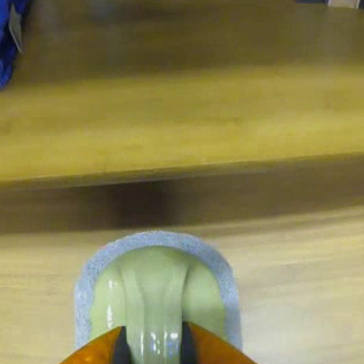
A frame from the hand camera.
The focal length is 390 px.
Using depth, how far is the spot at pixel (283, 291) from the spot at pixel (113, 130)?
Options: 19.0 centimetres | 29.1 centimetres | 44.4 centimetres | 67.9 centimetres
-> 19.0 centimetres
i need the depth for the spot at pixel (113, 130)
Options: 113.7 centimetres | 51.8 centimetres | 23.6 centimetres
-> 23.6 centimetres
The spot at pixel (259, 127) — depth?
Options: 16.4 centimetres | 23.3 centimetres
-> 23.3 centimetres
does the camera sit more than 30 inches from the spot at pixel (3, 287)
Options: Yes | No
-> No
